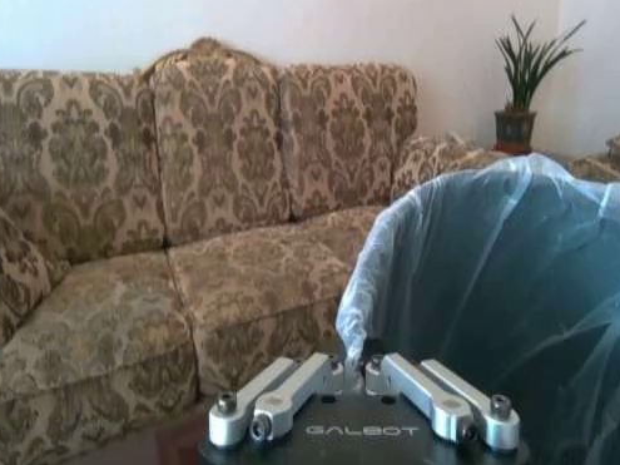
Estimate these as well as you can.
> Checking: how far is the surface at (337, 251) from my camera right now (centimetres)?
154.1
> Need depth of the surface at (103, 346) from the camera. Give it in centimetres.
106.4
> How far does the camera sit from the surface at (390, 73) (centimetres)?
200.7
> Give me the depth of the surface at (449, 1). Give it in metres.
2.413
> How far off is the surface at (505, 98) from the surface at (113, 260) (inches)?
100.3
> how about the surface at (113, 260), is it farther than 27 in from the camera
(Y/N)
Y.
